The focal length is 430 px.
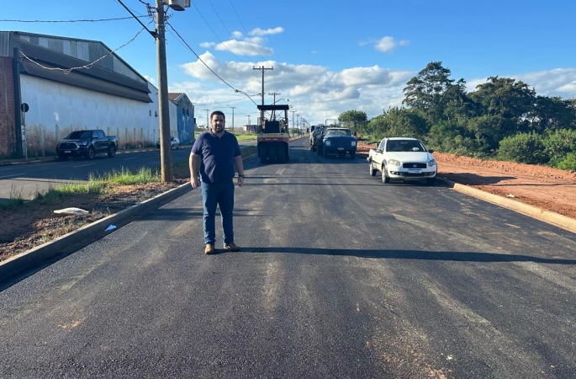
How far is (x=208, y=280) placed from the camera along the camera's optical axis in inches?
190

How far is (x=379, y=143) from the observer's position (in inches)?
644

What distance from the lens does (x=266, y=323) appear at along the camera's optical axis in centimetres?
375

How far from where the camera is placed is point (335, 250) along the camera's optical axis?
6.04 meters

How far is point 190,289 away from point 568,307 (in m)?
3.76

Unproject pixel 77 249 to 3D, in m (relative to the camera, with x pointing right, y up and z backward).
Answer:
(-2.97, -0.85, -6.04)

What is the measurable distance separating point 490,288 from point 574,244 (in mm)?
2869

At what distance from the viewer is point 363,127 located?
74.9 m

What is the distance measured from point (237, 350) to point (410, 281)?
92.0 inches

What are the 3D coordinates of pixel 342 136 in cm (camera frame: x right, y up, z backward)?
(345, 332, -2703)

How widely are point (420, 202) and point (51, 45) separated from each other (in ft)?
99.9

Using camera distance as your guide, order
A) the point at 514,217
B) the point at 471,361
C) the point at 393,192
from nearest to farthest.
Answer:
1. the point at 471,361
2. the point at 514,217
3. the point at 393,192

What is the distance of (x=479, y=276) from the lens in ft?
16.4

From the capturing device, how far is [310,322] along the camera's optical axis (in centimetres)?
378

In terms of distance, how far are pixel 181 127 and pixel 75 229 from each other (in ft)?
184

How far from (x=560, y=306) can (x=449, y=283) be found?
3.43ft

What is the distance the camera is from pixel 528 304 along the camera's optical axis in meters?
4.21

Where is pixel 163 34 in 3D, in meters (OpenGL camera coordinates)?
(-3.70, 4.61, -12.72)

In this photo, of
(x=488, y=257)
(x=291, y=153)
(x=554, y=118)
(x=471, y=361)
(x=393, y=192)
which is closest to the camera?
(x=471, y=361)

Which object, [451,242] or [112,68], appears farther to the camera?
[112,68]

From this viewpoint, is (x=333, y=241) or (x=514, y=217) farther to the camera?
(x=514, y=217)

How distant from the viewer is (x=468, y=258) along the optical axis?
573cm

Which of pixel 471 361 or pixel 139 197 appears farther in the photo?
pixel 139 197
